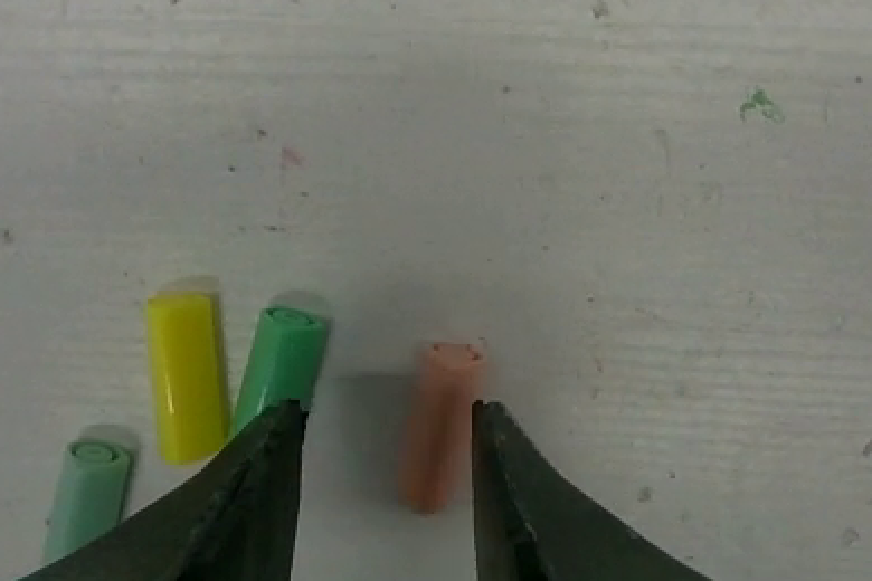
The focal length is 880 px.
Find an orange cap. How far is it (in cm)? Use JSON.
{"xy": [450, 367], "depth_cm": 16.2}
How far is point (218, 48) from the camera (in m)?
0.156
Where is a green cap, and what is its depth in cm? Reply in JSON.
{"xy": [287, 351], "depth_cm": 15.9}
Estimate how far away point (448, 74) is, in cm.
15.6
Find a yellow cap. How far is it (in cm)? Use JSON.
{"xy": [182, 318], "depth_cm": 15.9}
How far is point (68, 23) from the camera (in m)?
0.156
